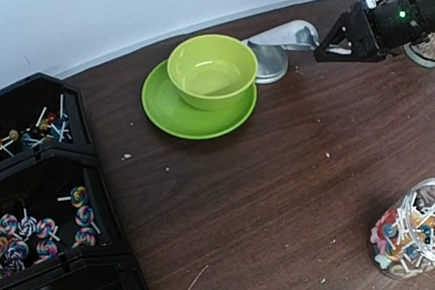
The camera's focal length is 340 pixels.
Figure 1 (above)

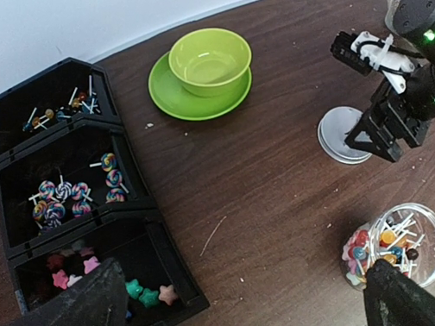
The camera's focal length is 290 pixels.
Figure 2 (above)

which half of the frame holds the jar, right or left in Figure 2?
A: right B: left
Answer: A
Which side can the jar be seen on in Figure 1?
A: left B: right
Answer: B
